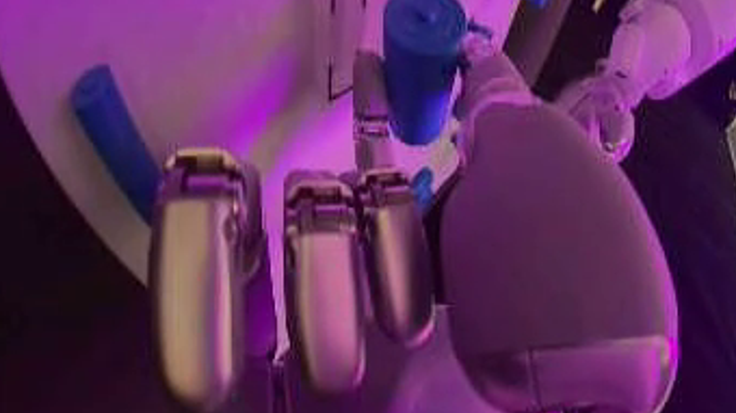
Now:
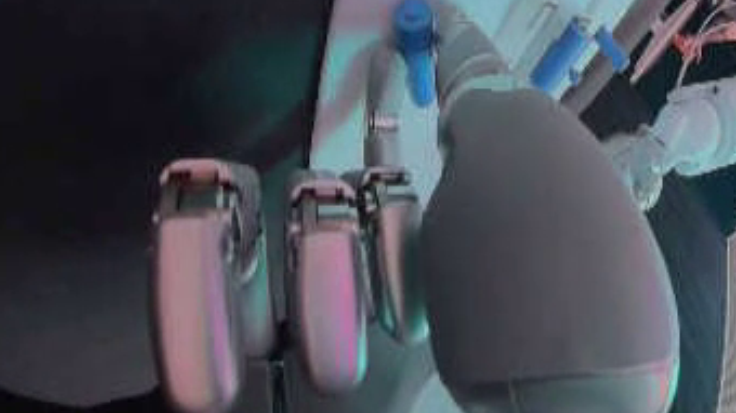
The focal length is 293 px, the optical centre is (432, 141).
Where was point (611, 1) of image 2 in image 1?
out of view
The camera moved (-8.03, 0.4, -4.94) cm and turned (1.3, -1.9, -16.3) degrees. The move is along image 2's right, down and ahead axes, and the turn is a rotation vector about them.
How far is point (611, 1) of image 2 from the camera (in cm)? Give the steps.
In image 1: out of view, so can't triangulate
Depth by eye ≈ 25.6 cm
